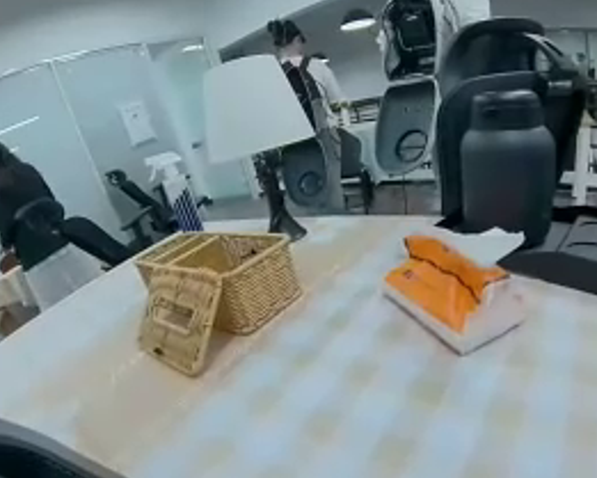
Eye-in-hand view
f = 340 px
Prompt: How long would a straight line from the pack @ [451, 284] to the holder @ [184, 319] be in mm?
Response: I'd say 322 mm.

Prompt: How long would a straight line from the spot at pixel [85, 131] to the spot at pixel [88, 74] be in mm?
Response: I'd say 640 mm.

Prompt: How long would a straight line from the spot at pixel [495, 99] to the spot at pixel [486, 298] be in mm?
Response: I'd say 291 mm.

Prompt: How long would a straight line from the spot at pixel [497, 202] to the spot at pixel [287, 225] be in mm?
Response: I'd say 425 mm.

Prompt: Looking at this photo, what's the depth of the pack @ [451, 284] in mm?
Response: It's 344 mm away.

